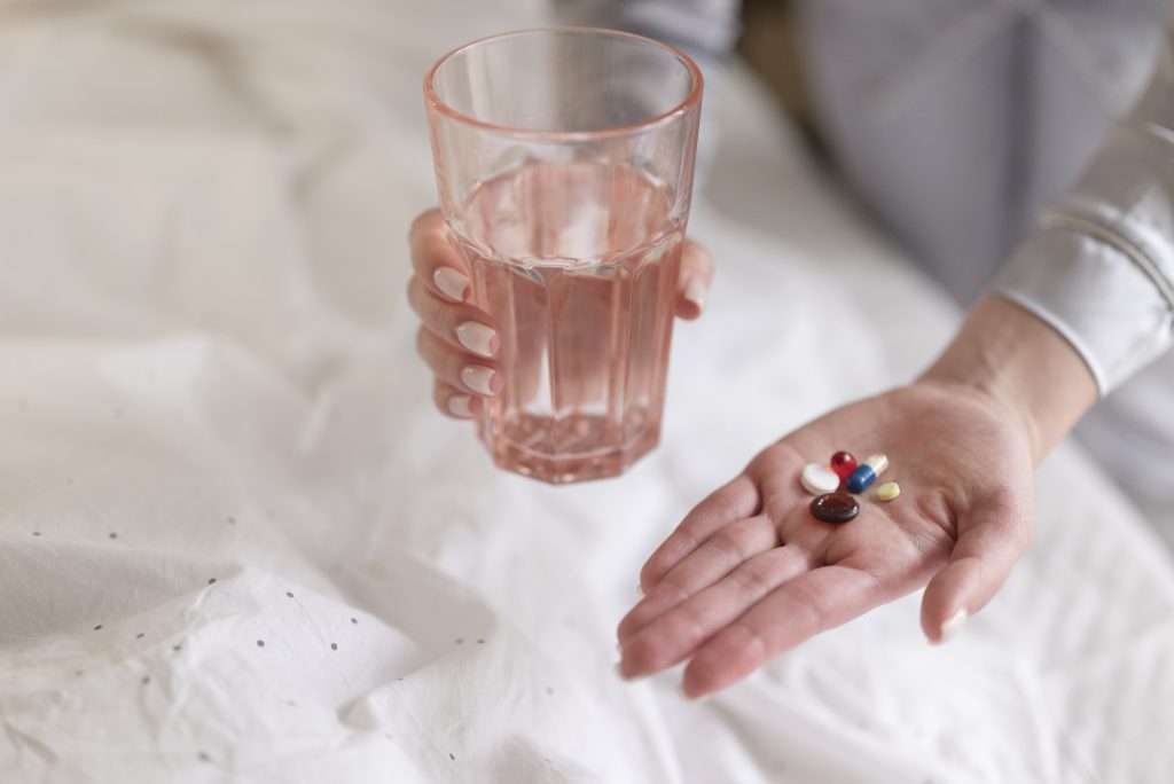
| the point at x=255, y=161/the point at x=1031, y=606 farther from lens | the point at x=255, y=161 |
| depth of the point at x=601, y=421 | 54.2 centimetres |
| 3D dist the point at x=601, y=421 to the clear glass tumbler at pixel x=569, y=233 | 6.3 centimetres |
| direct distance the point at x=255, y=161–the point at x=1031, y=606 | 38.5 centimetres |
| the clear glass tumbler at pixel x=569, y=233 depth from viewpoint | 52.9 centimetres |
| the point at x=510, y=490 range from camera | 58.9 centimetres |
